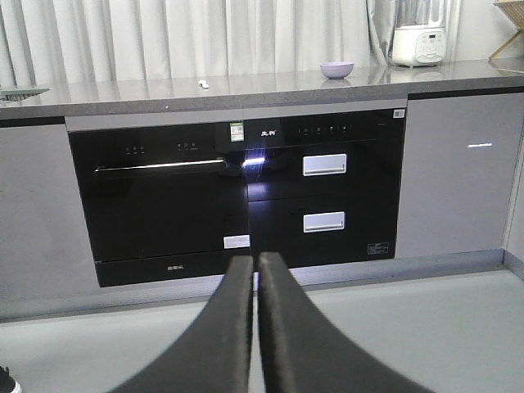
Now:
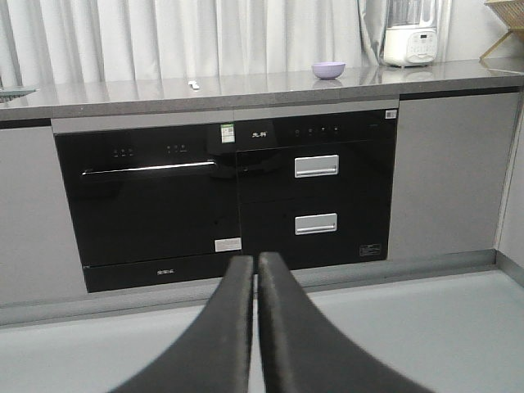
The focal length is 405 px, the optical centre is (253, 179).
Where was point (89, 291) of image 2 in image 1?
[101, 285]
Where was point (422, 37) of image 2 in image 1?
[430, 37]
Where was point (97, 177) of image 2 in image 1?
[109, 174]
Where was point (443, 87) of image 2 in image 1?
[451, 86]
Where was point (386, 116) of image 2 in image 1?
[394, 115]
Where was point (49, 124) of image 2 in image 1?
[63, 121]
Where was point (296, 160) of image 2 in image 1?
[305, 158]
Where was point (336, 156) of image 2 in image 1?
[344, 155]
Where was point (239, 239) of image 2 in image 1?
[248, 236]
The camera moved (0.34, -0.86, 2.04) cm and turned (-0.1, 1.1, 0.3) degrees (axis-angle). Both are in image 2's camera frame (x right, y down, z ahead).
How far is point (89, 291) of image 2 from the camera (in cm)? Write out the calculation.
Match in image 1: (101, 285)
Lens distortion: small
Without the rotation = (101, 285) rotated by (0.1, -1.1, -0.3) degrees = (93, 286)
Parallax in y = 286 - 291 = -5 px, too small to triangulate
Depth ~ 151.4 cm
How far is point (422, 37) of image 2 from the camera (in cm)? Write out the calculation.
Match in image 1: (430, 37)
Lens distortion: small
Without the rotation = (430, 37) rotated by (0.1, -1.1, -0.3) degrees = (420, 36)
Parallax in x = 420 - 422 = -2 px, too small to triangulate
Depth ~ 176.8 cm
